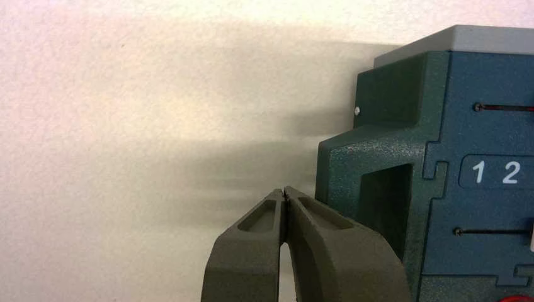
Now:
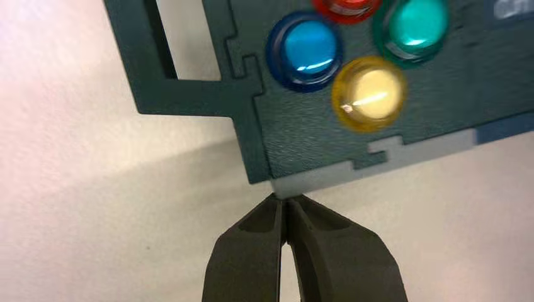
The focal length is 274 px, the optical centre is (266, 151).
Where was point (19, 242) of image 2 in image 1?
[189, 152]
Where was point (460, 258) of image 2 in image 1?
out of view
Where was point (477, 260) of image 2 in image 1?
out of view
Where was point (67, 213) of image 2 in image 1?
[243, 136]
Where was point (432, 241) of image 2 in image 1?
out of view
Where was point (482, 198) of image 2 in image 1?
out of view
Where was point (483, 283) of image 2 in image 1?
out of view
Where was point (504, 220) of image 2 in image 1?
out of view
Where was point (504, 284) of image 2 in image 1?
out of view
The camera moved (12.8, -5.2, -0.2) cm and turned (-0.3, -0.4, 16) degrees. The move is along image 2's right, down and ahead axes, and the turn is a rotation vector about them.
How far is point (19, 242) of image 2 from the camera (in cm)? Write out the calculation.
Match in image 1: (189, 152)
Lens distortion: small
Without the rotation = (189, 152) rotated by (0.3, 0.4, -16) degrees = (194, 171)
Shift in x = 194 - 19 = 175 px
Pixels from centre = 194 - 266 = -72 px
Depth = (focal length * move right - pixels from centre * move ahead) / shift = (274 * 12.8 - (-72) * (-0.2)) / 175 = (3507.2 - 14.4) / 175 = 3492.8 / 175 = 20.0 cm
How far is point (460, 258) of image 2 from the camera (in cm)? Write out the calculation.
Match in image 1: out of view, so can't triangulate
Depth ~ 24.0 cm
